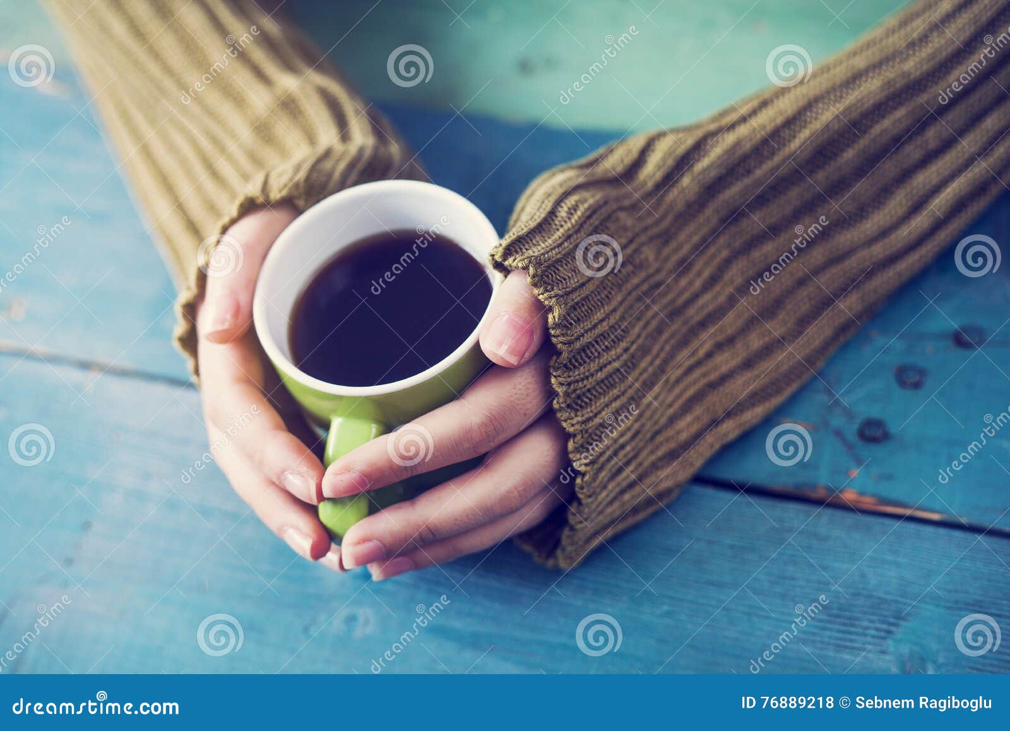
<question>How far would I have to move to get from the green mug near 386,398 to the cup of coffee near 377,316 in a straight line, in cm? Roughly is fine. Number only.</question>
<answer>4</answer>
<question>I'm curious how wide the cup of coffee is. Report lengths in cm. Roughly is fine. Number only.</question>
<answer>8</answer>
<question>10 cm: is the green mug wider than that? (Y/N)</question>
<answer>N</answer>
